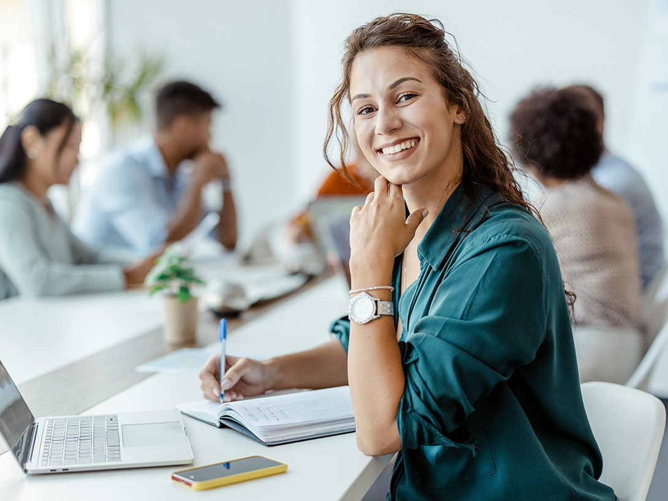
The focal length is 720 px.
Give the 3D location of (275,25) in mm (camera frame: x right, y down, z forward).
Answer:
(-451, -1756, 5591)

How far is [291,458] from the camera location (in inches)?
44.3

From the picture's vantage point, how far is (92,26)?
17.3 ft

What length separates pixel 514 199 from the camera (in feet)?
4.06

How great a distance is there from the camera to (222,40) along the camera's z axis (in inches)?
218

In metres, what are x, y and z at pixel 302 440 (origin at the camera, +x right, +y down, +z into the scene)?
(-0.05, 0.32, 1.20)

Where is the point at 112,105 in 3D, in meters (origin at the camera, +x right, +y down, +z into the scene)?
(-1.48, -0.97, 4.85)

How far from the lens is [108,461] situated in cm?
108

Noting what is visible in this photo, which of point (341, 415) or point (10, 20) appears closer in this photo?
point (341, 415)

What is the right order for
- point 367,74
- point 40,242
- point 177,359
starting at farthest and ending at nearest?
point 40,242
point 177,359
point 367,74

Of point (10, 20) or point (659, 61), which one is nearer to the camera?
point (659, 61)

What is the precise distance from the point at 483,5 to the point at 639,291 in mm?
2298

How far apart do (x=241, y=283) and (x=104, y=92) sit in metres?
2.67

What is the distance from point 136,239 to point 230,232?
23.2 inches

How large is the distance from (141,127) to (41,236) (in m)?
2.78

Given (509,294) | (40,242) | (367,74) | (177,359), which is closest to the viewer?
(509,294)

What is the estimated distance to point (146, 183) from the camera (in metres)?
3.63

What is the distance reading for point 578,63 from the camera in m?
3.82

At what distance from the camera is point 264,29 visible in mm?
5562

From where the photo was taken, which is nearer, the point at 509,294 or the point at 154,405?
the point at 509,294

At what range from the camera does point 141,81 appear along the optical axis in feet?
16.2

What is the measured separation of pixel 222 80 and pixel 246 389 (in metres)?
4.54

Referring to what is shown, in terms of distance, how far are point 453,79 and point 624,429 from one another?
703 millimetres
